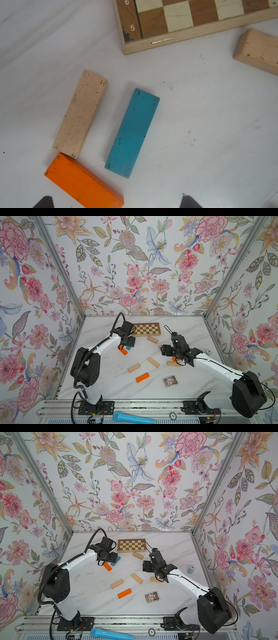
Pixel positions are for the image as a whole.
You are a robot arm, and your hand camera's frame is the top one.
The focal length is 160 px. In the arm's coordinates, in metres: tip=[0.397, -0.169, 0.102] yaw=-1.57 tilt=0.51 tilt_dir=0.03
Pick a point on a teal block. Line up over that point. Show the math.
Teal block: at (131, 133)
Going straight down, the gripper lands at: (118, 168)
Gap right in the picture ≈ 0.015 m
Gap up in the picture ≈ 0.036 m
Picture right, in the arm's axes = (cos(yaw), sin(yaw)) = (cos(-1.57), sin(-1.57)) = (0.001, -1.000)
Picture up, in the arm's axes = (-sin(yaw), cos(yaw)) = (1.000, 0.001)
Move = gap right × picture right + gap up × picture up = 0.015 × (0.001, -1.000) + 0.036 × (1.000, 0.001) = (0.036, -0.015) m
Goal = tip + move = (0.397, -0.169) + (0.036, -0.015) = (0.433, -0.184) m
Distance to move = √(0.036² + (-0.015)²) = 0.039 m
Lined up already (within 0.02 m)? 0.039 ≥ 0.02, so no
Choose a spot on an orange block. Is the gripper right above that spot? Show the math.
Orange block: at (84, 188)
Going straight down, the gripper lands at: (118, 168)
Gap right in the picture ≈ -0.036 m
Gap up in the picture ≈ -0.020 m
Picture right, in the arm's axes = (cos(yaw), sin(yaw)) = (cos(-1.57), sin(-1.57)) = (0.001, -1.000)
Picture up, in the arm's axes = (-sin(yaw), cos(yaw)) = (1.000, 0.001)
Move = gap right × picture right + gap up × picture up = -0.036 × (0.001, -1.000) + (-0.020) × (1.000, 0.001) = (-0.020, 0.036) m
Goal = tip + move = (0.397, -0.169) + (-0.020, 0.036) = (0.377, -0.133) m
Distance to move = √((-0.020)² + 0.036²) = 0.041 m
Lined up (within 0.02 m)? 0.041 ≥ 0.02, so no
